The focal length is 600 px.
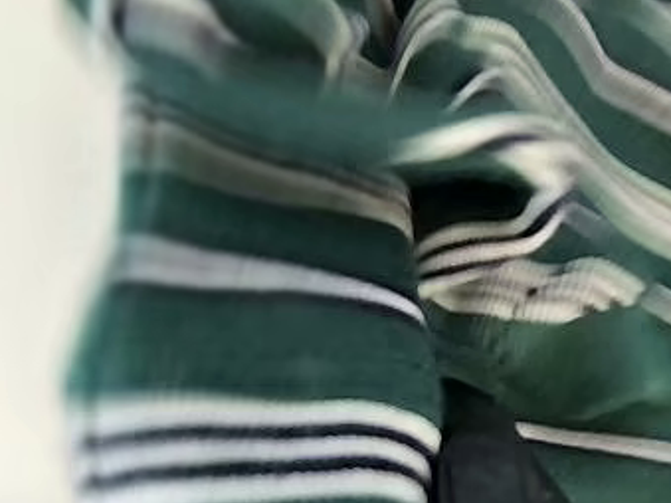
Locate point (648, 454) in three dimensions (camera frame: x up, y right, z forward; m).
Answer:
(-0.037, 0.057, 0.099)

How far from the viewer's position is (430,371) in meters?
0.067

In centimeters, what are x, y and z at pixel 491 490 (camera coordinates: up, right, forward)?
(-2.4, 1.5, 5.6)

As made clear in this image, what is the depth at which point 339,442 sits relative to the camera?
0.200 feet

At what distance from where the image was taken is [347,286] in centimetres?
7.1

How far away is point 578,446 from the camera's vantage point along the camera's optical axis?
95mm

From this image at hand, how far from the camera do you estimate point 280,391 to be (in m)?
0.063

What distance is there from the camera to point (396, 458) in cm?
6.1

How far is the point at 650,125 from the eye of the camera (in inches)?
4.80

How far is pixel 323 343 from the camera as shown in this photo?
0.066 m

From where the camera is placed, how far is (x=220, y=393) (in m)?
0.063
